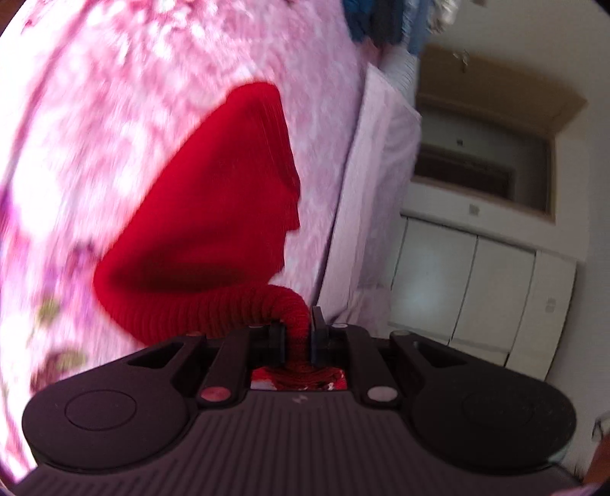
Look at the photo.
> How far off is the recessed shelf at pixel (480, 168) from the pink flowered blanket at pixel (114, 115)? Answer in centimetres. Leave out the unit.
373.0
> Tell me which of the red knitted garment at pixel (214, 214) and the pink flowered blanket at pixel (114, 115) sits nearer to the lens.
pink flowered blanket
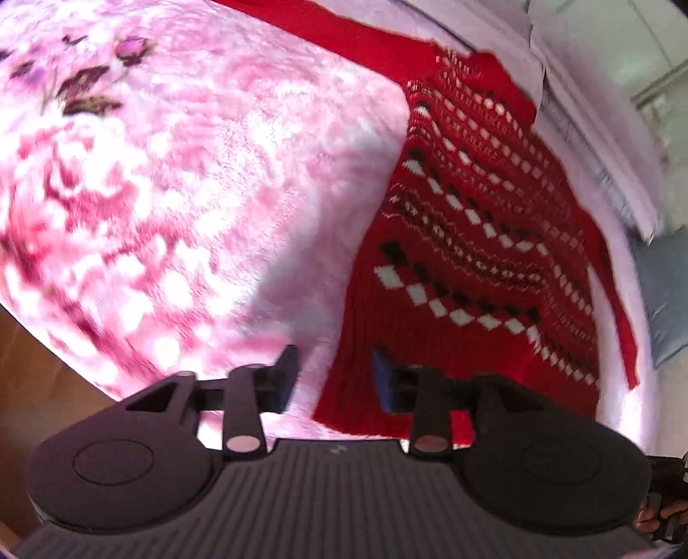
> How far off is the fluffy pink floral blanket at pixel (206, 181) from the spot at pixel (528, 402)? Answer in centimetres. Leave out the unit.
19.0
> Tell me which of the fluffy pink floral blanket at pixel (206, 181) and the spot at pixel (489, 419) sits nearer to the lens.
spot at pixel (489, 419)
